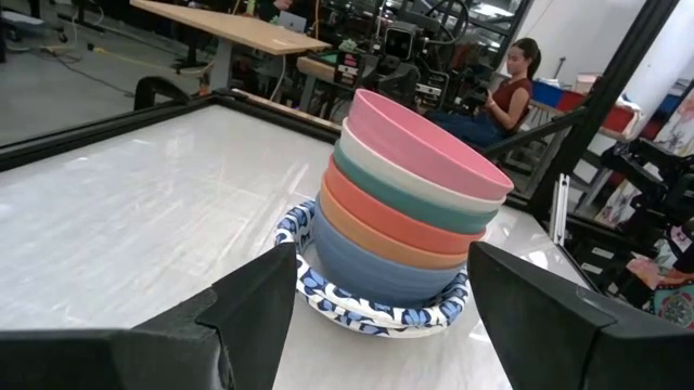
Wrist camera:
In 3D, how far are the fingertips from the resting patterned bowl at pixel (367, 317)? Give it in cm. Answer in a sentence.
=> The resting patterned bowl at pixel (367, 317) is located 16.4 cm from the end effector's fingertips.
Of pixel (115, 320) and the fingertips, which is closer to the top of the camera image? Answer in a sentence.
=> The fingertips are closer to the top edge than pixel (115, 320).
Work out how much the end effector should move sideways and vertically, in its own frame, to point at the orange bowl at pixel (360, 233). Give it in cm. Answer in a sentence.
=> The alignment correction needed for the orange bowl at pixel (360, 233) in the gripper frame is 0.3 cm to the left and 6.3 cm down.
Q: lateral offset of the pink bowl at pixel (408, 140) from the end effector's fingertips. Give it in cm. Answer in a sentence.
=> The lateral offset of the pink bowl at pixel (408, 140) from the gripper fingertips is 2.8 cm to the right.
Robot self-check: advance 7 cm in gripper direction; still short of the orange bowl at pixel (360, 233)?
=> Yes
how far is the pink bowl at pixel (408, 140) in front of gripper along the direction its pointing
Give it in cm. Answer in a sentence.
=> Along where the gripper points, the separation between its tips and the pink bowl at pixel (408, 140) is 13.9 cm.
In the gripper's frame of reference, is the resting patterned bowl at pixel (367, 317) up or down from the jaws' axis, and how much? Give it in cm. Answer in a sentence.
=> The up/down offset of the resting patterned bowl at pixel (367, 317) from the tool axis, in the end effector's frame, is 11.6 cm down.
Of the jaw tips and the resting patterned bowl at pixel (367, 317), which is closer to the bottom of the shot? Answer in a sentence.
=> The resting patterned bowl at pixel (367, 317) is closer to the bottom edge than the jaw tips.
